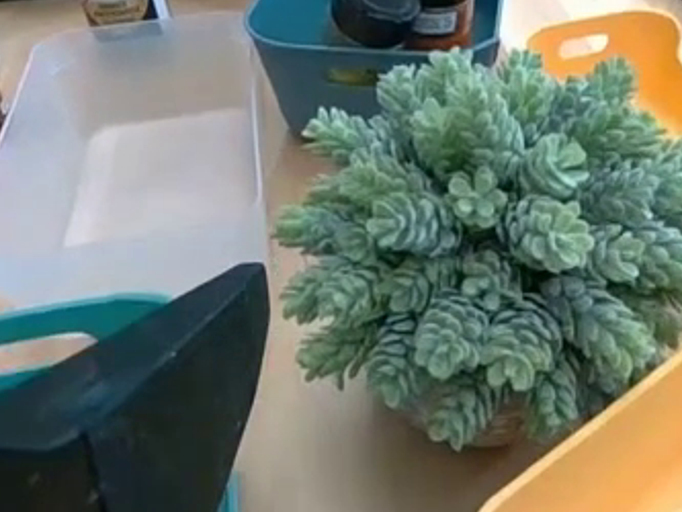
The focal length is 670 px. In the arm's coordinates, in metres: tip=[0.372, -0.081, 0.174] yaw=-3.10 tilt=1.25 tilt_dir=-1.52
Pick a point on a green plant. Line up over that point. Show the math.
Green plant: pixel (502, 248)
Where the gripper would land: below the image
Offset right in the image ~ 0.017 m
Offset up in the image ~ 0.067 m
Image right, in the arm's axes = (cos(yaw), sin(yaw)) = (cos(-3.10), sin(-3.10)) = (-0.999, -0.042)
Image up, in the arm's axes = (-sin(yaw), cos(yaw)) = (0.042, -0.999)
Move = offset right * image right + offset up * image up = 0.017 * (-0.999, -0.042) + 0.067 * (0.042, -0.999) = (-0.014, -0.068) m
Target = tip + move = (0.372, -0.081) + (-0.014, -0.068) = (0.358, -0.149) m
Distance to move = sqrt((-0.014)**2 + (-0.068)**2) = 0.069 m
Lined up to begin with (within 0.02 m)? 0.069 >= 0.02, so no
